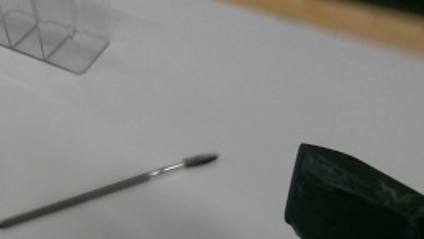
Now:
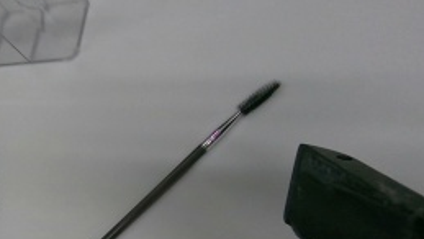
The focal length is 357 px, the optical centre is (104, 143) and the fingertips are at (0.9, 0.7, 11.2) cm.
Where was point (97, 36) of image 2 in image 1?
[105, 68]
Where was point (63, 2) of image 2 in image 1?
[90, 33]
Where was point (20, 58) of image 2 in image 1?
[39, 54]
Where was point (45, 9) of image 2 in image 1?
[74, 31]
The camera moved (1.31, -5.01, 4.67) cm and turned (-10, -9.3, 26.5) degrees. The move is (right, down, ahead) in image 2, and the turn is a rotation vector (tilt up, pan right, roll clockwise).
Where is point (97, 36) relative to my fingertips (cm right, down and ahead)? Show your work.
Same point in image 1: (105, 68)
Lens distortion: small
Corrected for the turn = (105, 68) rotated by (10, 9.3, -26.5) degrees = (112, -4)
Shift in y = -4 - 36 = -40 px
Pixels from centre = -4 - 143 = -147 px
Depth = (focal length · move down - pixels from centre · move ahead) / shift = (357 · (-5.01) - (-147) · 4.67) / (-40) = (-1788.57 - (-686.49)) / (-40) = -1102.08 / (-40) = 27.6 cm
Right of the camera = (x - centre x) · depth / focal length = (97 - 104) · 27.6 / 357 = -0.5 cm
Down from the camera = (y - centre y) · depth / focal length = (36 - 143) · 27.6 / 357 = -8.3 cm
Offset = (right, down, depth) - fingertips = (-0.5, -8.3, 27.6) - (0.9, 0.7, 11.2) = (-1.4, -9.0, 16.4) cm
Is that point where the fingertips would close? no
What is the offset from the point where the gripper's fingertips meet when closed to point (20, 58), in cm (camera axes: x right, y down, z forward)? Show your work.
Same point in image 1: (39, 54)
Lens distortion: small
Corrected for the turn = (39, 54) rotated by (10, 9.3, -26.5) degrees = (46, 17)
Shift in y = 17 - 58 = -41 px
Pixels from centre = 17 - 143 = -126 px
Depth = (focal length · move down - pixels from centre · move ahead) / shift = (357 · (-5.01) - (-126) · 4.67) / (-41) = (-1788.57 - (-588.42)) / (-41) = -1200.15 / (-41) = 29.3 cm
Right of the camera = (x - centre x) · depth / focal length = (20 - 104) · 29.3 / 357 = -6.9 cm
Down from the camera = (y - centre y) · depth / focal length = (58 - 143) · 29.3 / 357 = -7.0 cm
Offset = (right, down, depth) - fingertips = (-6.9, -7.0, 29.3) - (0.9, 0.7, 11.2) = (-7.8, -7.7, 18.1) cm
Is that point where the fingertips would close? no
